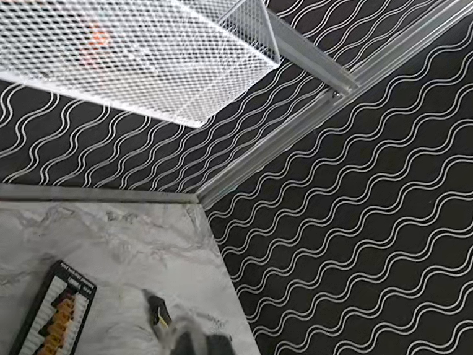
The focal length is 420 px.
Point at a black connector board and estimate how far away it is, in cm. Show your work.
Location: (42, 350)
Opposite edges: (25, 319), (76, 342)
Size in pixels = √((76 − 25)² + (342 − 319)²) = 56 px
Physical size ≈ 6.9 cm
Distance from the camera = focal length × physical size ÷ size in pixels = 420 × 6.9 ÷ 56 = 51.8 cm
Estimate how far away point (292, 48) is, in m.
0.59
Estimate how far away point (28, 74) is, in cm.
26.6
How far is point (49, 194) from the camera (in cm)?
64.3
